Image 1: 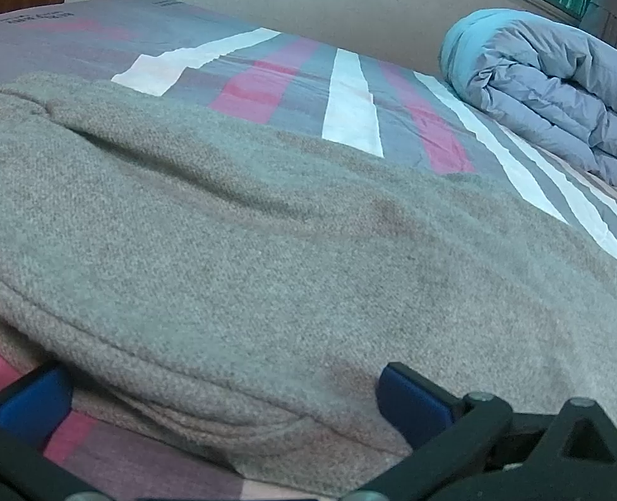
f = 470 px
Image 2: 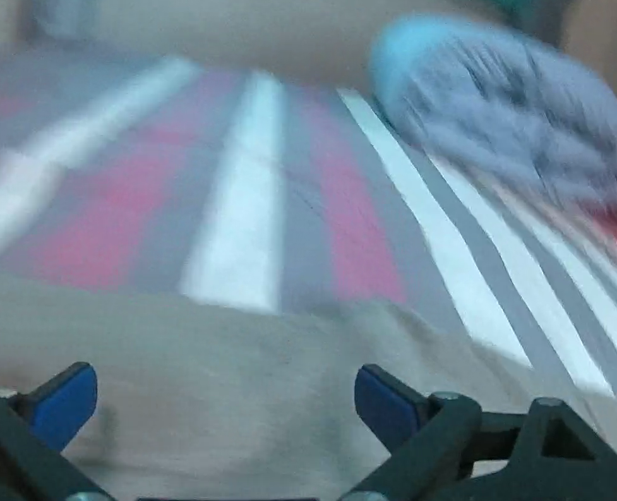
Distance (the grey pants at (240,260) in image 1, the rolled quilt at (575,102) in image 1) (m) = 0.880
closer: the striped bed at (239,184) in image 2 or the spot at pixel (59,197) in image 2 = spot at pixel (59,197) in image 2
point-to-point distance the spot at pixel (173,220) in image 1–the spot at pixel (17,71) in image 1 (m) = 0.275
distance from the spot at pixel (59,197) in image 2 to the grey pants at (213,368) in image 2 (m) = 0.221
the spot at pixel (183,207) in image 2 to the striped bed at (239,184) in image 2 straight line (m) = 0.081
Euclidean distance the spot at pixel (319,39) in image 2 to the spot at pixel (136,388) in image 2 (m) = 1.491
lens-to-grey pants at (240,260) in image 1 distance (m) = 0.176
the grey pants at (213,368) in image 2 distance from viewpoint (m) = 0.217
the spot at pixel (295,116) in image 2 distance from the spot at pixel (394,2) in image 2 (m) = 0.998
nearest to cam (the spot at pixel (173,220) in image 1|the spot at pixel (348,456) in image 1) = spot at pixel (348,456) in image 1
